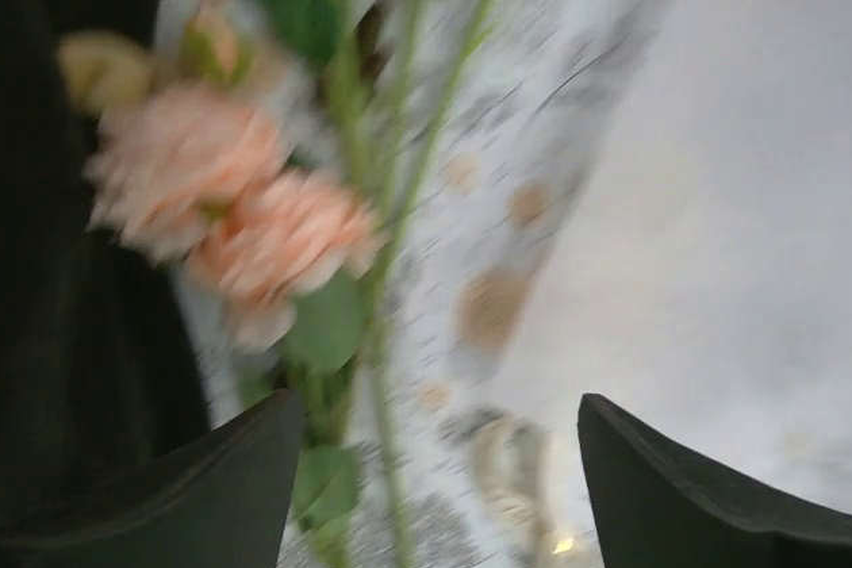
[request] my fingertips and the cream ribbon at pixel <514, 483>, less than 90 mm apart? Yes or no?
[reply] No
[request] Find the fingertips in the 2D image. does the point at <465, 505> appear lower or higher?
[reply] Lower
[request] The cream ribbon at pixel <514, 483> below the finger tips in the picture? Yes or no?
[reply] Yes
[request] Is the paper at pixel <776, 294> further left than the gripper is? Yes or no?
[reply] No
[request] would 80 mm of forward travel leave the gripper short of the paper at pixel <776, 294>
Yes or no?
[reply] Yes
